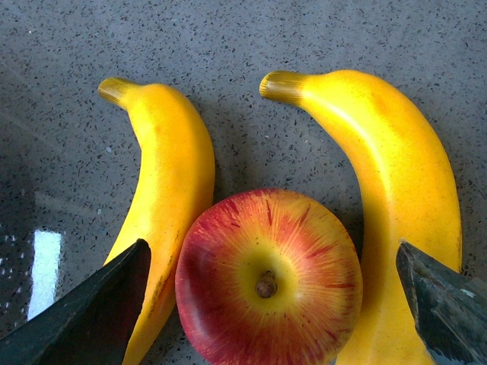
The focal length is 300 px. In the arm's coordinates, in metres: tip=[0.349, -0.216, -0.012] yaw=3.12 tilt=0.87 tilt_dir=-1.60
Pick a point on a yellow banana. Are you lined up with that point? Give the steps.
Yellow banana: pixel (176, 178)
Going straight down, the gripper lands at: (268, 251)
Error right in the image ≈ -0.039 m
Error up in the image ≈ 0.036 m
Image right, in the arm's axes = (cos(yaw), sin(yaw)) = (cos(3.12), sin(3.12)) = (-1.000, 0.022)
Image up, in the arm's axes = (-sin(yaw), cos(yaw)) = (-0.022, -1.000)
Move = error right × image right + error up × image up = -0.039 × (-1.000, 0.022) + 0.036 × (-0.022, -1.000) = (0.038, -0.037) m
Target = tip + move = (0.349, -0.216) + (0.038, -0.037) = (0.387, -0.253) m
Distance to move = √(0.038² + (-0.037)²) = 0.053 m
Lined up (within 0.02 m)? 0.053 ≥ 0.02, so no
